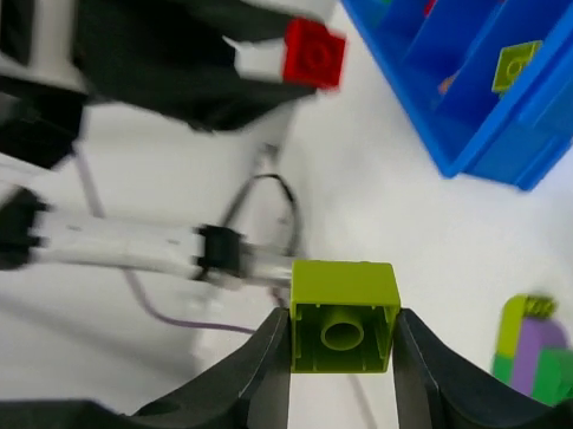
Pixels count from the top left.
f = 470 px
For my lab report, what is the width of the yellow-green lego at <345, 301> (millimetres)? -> 31
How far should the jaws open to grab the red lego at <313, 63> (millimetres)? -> 32
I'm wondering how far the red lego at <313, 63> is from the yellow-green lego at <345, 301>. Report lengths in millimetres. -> 177
